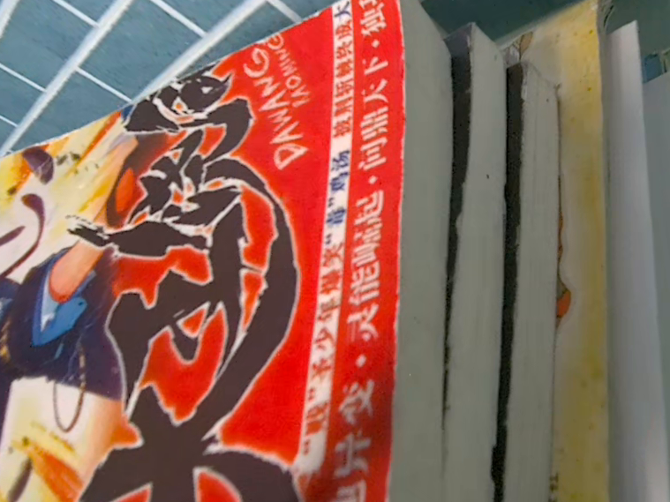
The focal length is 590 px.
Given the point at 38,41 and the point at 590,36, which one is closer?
the point at 590,36

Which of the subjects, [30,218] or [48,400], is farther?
[30,218]

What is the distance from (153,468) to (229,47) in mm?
255

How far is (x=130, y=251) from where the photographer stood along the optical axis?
199mm

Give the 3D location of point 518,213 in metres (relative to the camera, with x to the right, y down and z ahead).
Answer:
(0.047, -0.009, 0.145)

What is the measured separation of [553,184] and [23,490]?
153mm

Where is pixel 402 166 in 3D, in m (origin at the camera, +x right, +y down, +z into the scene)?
(0.015, -0.017, 0.129)

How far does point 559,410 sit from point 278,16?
0.246 meters

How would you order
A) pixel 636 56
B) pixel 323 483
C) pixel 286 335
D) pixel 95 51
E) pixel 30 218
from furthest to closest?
1. pixel 95 51
2. pixel 30 218
3. pixel 636 56
4. pixel 286 335
5. pixel 323 483

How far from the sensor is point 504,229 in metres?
0.143

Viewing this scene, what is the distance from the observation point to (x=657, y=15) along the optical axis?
8.46 inches

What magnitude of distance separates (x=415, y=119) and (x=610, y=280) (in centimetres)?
6.0

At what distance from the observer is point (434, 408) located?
4.45 inches

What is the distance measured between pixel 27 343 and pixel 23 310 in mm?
15

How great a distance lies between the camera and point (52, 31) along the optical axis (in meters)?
0.408

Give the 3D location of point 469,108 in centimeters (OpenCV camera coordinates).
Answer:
(3.5, -3.4, 14.8)

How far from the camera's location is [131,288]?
19.0cm

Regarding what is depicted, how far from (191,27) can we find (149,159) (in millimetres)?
166

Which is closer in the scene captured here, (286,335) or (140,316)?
(286,335)

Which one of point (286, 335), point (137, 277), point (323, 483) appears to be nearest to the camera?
point (323, 483)

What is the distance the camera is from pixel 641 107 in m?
0.152

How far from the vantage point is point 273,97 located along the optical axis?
0.582 ft

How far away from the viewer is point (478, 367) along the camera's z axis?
0.124 metres
